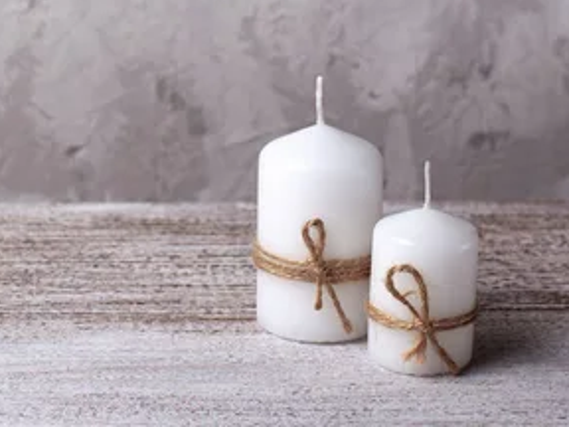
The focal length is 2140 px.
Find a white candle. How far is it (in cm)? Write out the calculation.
Location: (317, 232)
Opposite edges: (307, 341), (321, 80)
Size in pixels = √((321 - 307)² + (341 - 80)²) = 261 px
Real size ≈ 12.2 cm
Depth = focal length × real size / size in pixels = 2140 × 12.2 / 261 = 100.0 cm
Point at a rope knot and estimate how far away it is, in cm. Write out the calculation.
Location: (419, 317)
Opposite edges: (386, 275), (459, 372)
Size in pixels = √((459 - 386)² + (372 - 275)²) = 121 px
Real size ≈ 5.4 cm
Depth = focal length × real size / size in pixels = 2140 × 5.4 / 121 = 95.5 cm
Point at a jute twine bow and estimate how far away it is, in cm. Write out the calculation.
Location: (315, 267)
Opposite edges: (255, 240), (366, 277)
Size in pixels = √((366 - 255)² + (277 - 240)²) = 117 px
Real size ≈ 5.4 cm
Depth = focal length × real size / size in pixels = 2140 × 5.4 / 117 = 98.8 cm
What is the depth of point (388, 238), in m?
0.962
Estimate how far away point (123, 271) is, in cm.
109.5
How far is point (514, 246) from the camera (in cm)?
113.8
